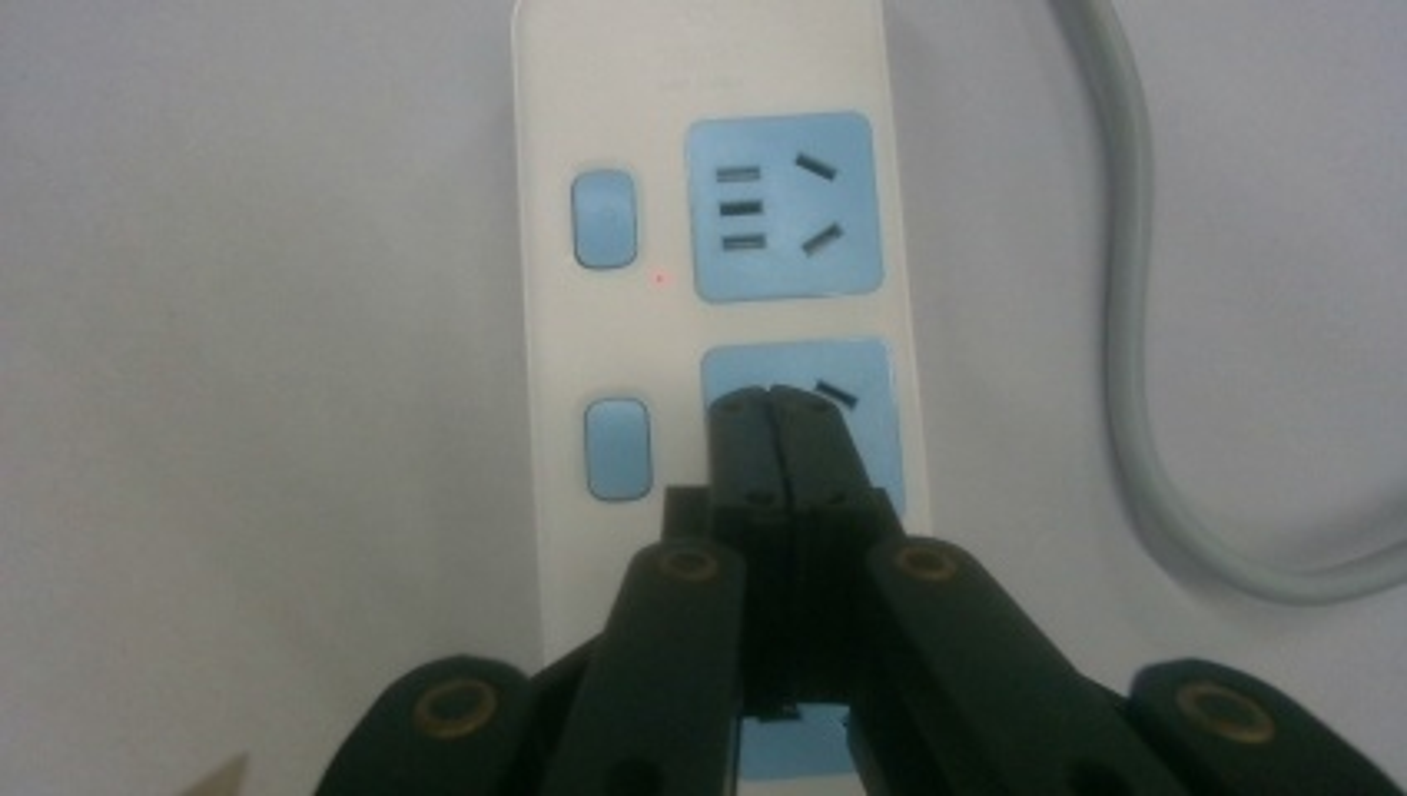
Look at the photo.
[request] What's the overall length of the visible switch near (618, 416), in centimetres? Just the number.
[reply] 1.8
[request] What gripper opening do I need for the visible switch near (618, 416), in centimetres? Just the number.
[reply] 1.1
[request] What's the range from the camera to the visible switch near (618, 416), in centimetres? Just the number.
[reply] 12.9
